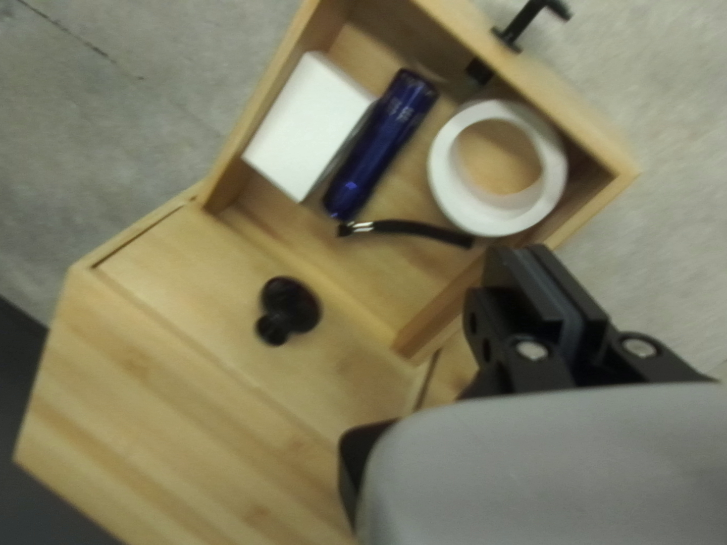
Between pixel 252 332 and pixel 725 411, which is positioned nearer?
pixel 725 411

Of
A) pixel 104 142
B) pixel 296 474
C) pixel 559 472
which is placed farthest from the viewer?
pixel 104 142

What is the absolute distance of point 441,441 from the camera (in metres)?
0.08

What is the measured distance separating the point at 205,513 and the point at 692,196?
0.31m

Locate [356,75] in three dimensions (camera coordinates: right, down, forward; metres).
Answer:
(-0.004, -0.109, 0.302)

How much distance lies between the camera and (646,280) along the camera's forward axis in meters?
0.33

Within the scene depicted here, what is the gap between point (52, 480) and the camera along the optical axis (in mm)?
358

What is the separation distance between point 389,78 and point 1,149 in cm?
36.5

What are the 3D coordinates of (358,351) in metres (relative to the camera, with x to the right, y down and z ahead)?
(-0.003, 0.045, 0.310)

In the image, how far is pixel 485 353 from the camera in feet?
0.46

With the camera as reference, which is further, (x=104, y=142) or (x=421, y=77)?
(x=104, y=142)

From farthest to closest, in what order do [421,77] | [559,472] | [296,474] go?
[421,77] > [296,474] > [559,472]

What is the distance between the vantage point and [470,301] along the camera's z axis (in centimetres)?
14.7

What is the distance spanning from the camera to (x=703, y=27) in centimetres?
25.9

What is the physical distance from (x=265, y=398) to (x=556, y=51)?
0.734ft

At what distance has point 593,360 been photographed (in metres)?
0.12

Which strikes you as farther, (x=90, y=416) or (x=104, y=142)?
(x=104, y=142)

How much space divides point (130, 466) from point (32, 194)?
29.2cm

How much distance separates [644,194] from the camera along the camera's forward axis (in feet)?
0.99

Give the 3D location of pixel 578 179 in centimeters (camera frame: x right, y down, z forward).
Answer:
(10.2, -4.4, 26.8)

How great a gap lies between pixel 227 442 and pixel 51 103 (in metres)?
0.32

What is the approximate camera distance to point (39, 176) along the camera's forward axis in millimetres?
454

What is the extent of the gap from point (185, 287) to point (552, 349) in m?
0.20
